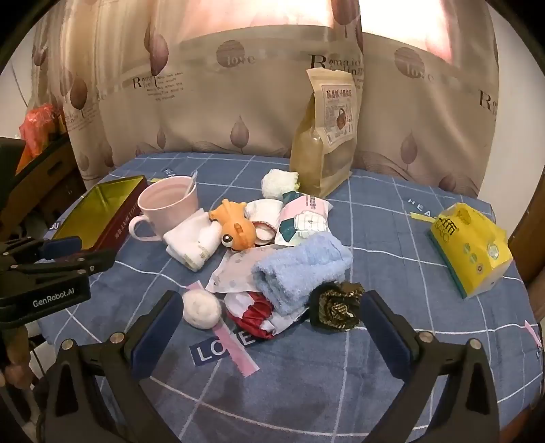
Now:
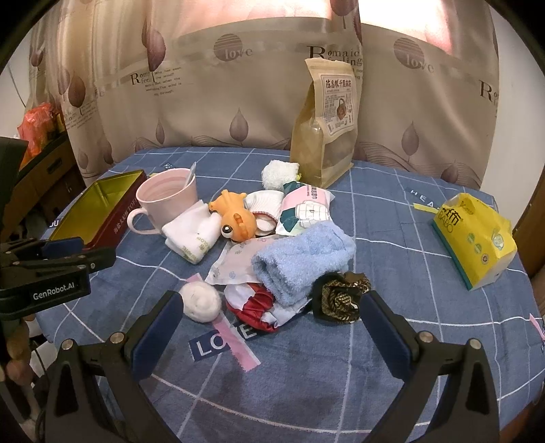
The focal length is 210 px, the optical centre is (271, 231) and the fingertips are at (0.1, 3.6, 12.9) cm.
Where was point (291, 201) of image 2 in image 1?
[290, 211]
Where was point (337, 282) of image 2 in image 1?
[334, 292]
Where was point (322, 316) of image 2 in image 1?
[319, 324]
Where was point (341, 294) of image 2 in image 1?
[337, 303]
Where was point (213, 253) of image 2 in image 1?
[213, 260]
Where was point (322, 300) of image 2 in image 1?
[319, 309]
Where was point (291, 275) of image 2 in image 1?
[289, 286]
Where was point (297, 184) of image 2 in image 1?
[296, 194]
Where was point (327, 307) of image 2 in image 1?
[323, 315]
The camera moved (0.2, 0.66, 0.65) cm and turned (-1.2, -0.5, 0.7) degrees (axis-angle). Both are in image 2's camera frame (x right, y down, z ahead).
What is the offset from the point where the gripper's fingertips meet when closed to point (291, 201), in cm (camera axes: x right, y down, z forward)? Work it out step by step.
Match in image 1: (290, 211)
Lens distortion: small
Without the rotation = (290, 211) rotated by (1.2, 0.5, -0.7) degrees = (292, 206)
Parallax in y = 206 - 201 = 5 px, too small to triangulate
Depth by eye ~ 28.6 cm
Right of the camera = (x - centre x) * depth / focal length = (291 - 271) * 28.6 / 210 = 2.7 cm
Down from the camera = (y - centre y) * depth / focal length = (201 - 231) * 28.6 / 210 = -4.1 cm
Offset = (right, down, depth) - fingertips = (2.7, -4.1, 28.6) - (0.1, 3.6, 12.9) = (2.6, -7.7, 15.7) cm
Between the fingers? no
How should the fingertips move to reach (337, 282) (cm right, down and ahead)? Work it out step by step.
Match in image 1: (334, 292)
Lens distortion: small
Without the rotation = (334, 292) rotated by (1.2, 0.5, -0.7) degrees = (336, 287)
Parallax in y = 287 - 282 = 5 px, too small to triangulate
Depth by eye ~ 19.8 cm
Right of the camera ~ 6.6 cm
Down from the camera ~ 5.1 cm
Offset = (right, down, depth) - fingertips = (6.6, 5.1, 19.8) - (0.1, 3.6, 12.9) = (6.5, 1.5, 6.9) cm
Between the fingers? no
